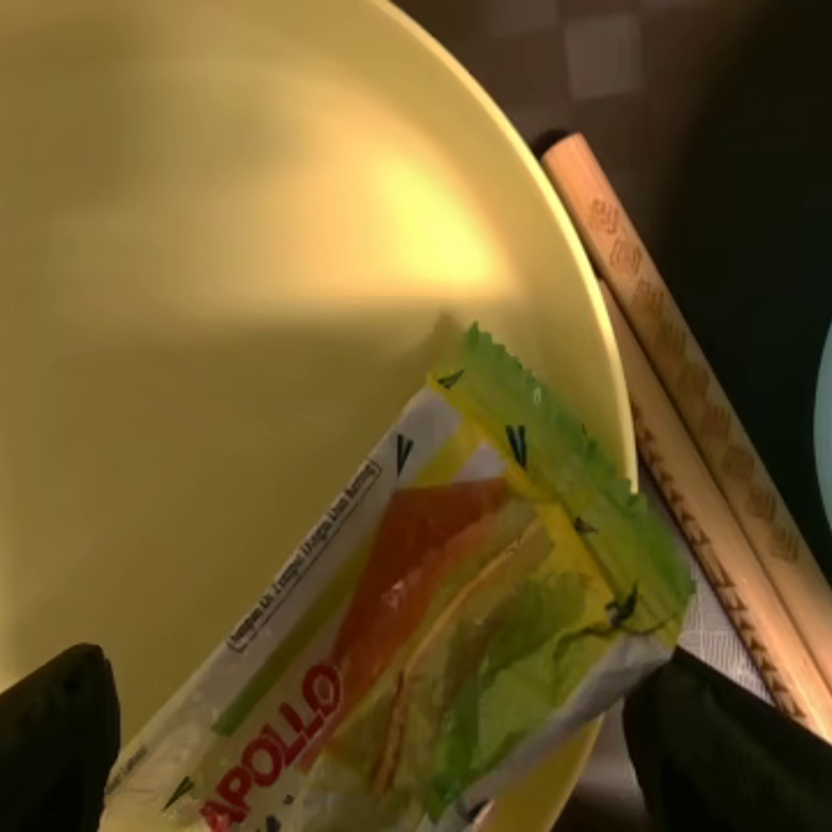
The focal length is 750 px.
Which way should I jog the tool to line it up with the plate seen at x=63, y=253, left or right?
left
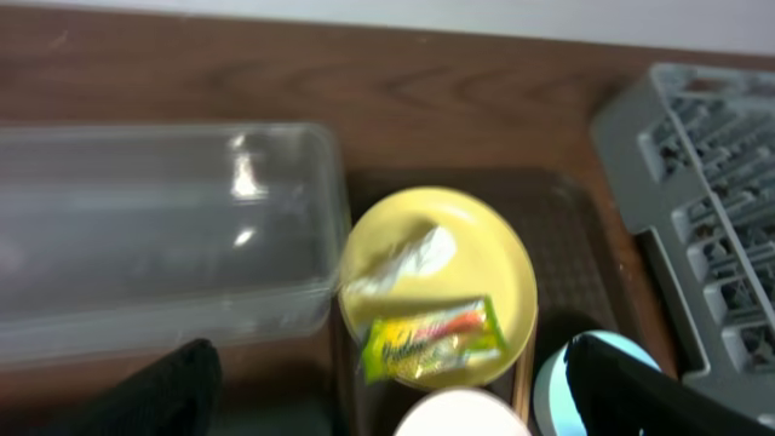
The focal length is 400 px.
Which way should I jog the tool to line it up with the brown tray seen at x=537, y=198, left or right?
right
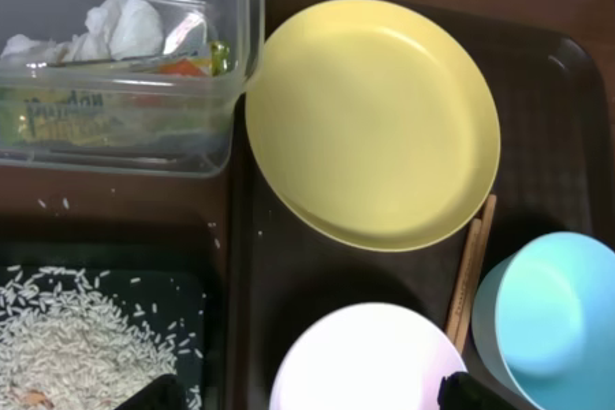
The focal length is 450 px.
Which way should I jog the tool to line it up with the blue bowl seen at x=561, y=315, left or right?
right
